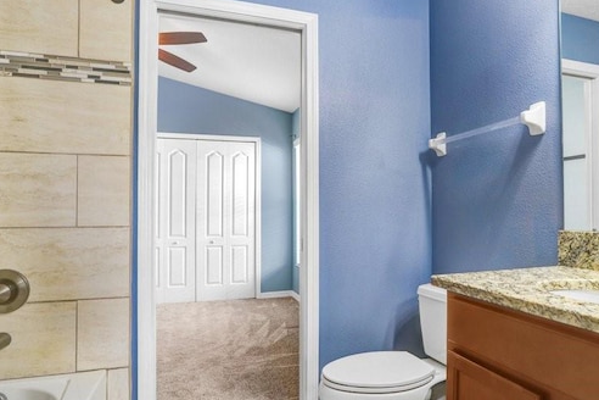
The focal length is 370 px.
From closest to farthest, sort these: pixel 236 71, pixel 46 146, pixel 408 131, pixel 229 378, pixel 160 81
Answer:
pixel 46 146 → pixel 408 131 → pixel 229 378 → pixel 236 71 → pixel 160 81

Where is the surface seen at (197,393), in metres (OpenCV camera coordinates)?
(-0.61, 1.17, 2.29)

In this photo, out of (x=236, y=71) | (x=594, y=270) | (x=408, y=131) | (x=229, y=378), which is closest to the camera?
(x=594, y=270)

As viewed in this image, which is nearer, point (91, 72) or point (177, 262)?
point (91, 72)

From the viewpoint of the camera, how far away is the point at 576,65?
1.30 meters

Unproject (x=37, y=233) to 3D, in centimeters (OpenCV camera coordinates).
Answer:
(-107, 14, 163)

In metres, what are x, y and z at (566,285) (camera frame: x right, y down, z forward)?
(0.79, 0.25, 1.03)

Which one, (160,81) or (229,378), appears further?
(160,81)

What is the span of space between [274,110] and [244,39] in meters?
1.85

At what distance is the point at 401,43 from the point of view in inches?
82.6

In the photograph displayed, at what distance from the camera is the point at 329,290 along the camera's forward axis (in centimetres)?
193

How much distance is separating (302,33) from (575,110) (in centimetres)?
132

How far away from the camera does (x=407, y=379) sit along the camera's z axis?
1389 mm

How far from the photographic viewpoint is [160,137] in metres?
4.75

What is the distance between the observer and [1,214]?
1.61 metres

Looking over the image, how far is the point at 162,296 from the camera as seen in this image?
4681 mm

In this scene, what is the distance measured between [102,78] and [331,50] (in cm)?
108

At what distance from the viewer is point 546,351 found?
77 cm

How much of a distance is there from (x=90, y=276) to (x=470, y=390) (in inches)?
60.3

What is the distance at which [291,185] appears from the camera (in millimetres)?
5122

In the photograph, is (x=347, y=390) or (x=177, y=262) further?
(x=177, y=262)

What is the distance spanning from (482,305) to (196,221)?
13.8 feet

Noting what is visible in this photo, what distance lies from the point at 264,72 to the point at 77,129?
2571 millimetres
